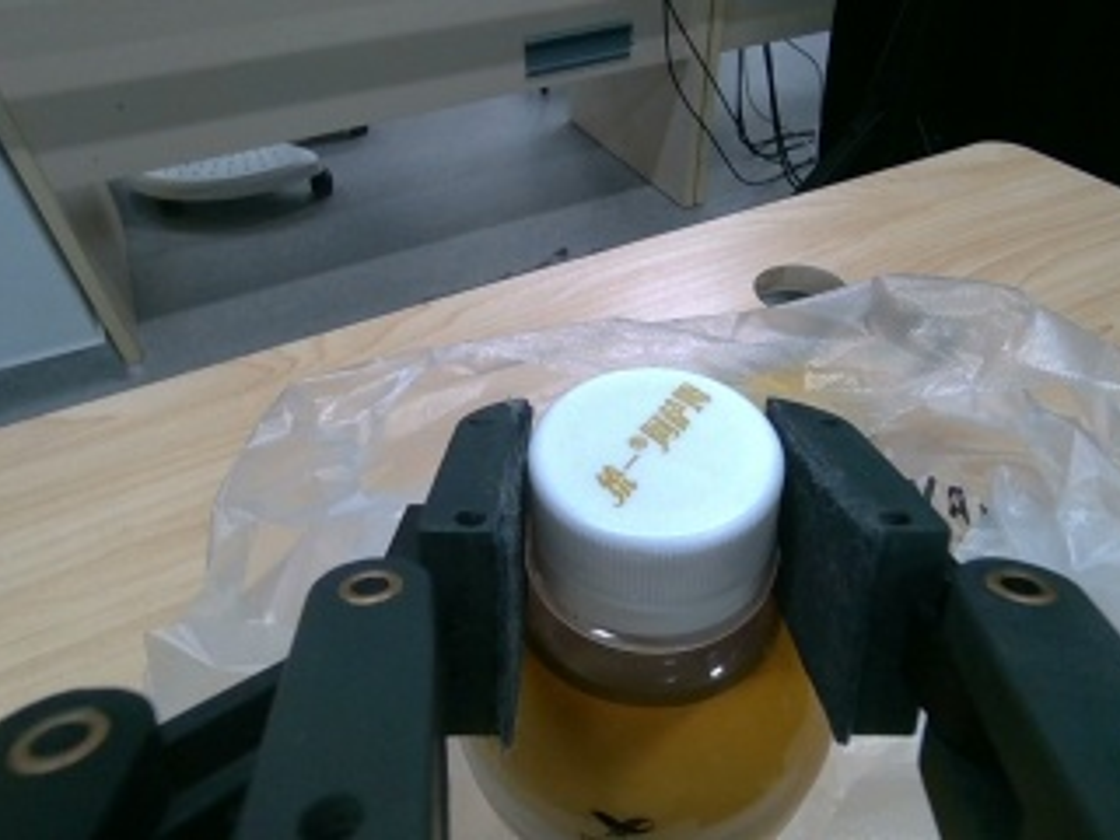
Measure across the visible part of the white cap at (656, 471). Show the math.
Real size ≈ 2.9 cm
Endpoints: (656, 369), (656, 638)
Apparent size = 638 - 369 = 269 px
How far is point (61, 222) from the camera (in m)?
1.15
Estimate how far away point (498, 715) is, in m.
0.08
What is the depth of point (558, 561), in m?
0.07
